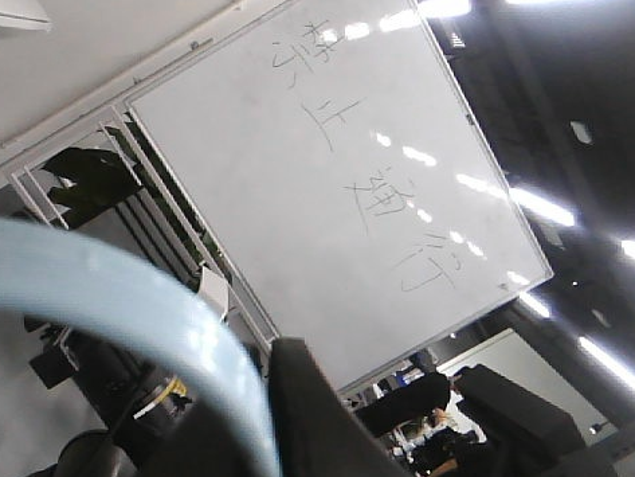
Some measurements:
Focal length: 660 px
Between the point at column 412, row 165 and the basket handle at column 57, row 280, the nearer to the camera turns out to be the basket handle at column 57, row 280.
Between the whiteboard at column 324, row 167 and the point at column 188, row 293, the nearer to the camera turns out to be the point at column 188, row 293.
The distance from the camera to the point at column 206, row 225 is 2.03 meters.
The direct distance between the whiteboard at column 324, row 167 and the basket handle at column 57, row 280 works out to 2.00 meters.
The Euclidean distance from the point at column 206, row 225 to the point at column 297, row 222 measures 0.29 meters.
